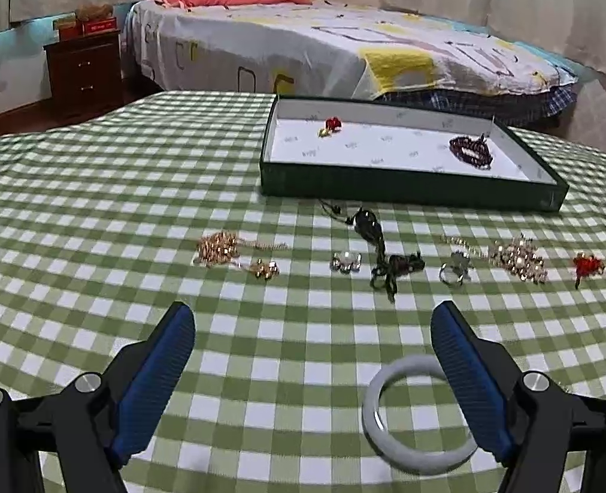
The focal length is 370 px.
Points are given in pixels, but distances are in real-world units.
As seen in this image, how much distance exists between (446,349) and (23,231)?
34.8cm

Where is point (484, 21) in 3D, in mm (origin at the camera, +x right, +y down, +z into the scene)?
(996, -1210, 1571)

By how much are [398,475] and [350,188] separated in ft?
0.798

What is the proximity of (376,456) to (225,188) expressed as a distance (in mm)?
267

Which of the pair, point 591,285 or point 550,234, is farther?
point 550,234

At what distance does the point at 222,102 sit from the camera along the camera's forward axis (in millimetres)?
597

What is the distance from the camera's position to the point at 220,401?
18.1 cm

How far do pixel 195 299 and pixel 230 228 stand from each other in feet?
0.262

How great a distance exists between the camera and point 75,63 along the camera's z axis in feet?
5.324

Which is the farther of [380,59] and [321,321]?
[380,59]

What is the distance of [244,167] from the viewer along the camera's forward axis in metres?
0.380

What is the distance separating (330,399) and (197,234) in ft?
0.553

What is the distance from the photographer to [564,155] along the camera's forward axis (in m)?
0.506

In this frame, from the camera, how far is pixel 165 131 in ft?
1.462

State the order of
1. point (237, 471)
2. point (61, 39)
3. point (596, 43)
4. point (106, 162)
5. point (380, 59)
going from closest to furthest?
point (237, 471), point (106, 162), point (380, 59), point (596, 43), point (61, 39)

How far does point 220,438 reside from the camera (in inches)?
6.48

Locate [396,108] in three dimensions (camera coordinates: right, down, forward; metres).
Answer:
(0.133, -0.193, 0.486)

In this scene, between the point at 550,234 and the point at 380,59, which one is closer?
the point at 550,234

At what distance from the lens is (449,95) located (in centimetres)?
80.9

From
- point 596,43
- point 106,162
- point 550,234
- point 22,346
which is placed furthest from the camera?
point 596,43

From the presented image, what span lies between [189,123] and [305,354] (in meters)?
0.388

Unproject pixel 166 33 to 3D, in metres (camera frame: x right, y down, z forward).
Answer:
(-0.622, -0.935, 1.371)

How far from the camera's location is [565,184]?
1.075 feet
